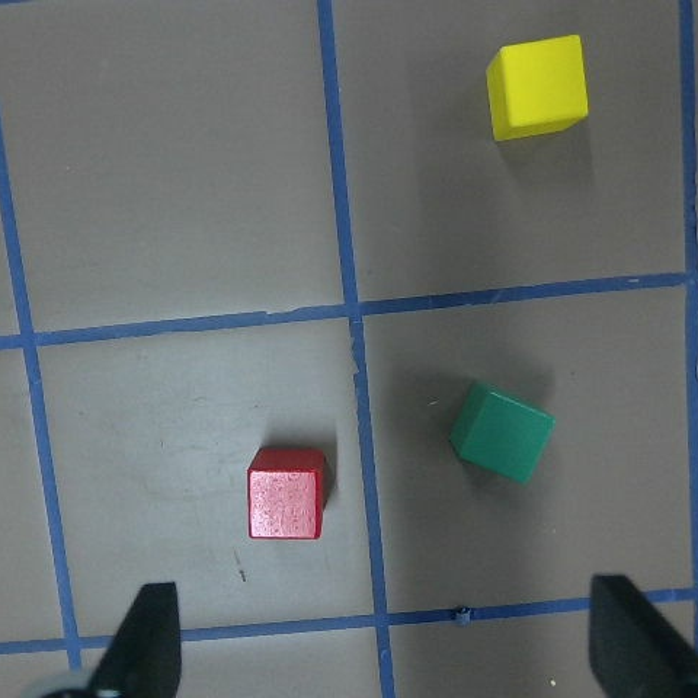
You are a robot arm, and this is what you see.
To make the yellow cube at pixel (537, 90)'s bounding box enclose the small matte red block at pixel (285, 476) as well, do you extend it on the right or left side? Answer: left
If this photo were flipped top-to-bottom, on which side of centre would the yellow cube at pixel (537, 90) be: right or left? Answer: right
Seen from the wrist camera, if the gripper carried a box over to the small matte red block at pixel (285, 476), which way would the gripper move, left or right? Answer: left
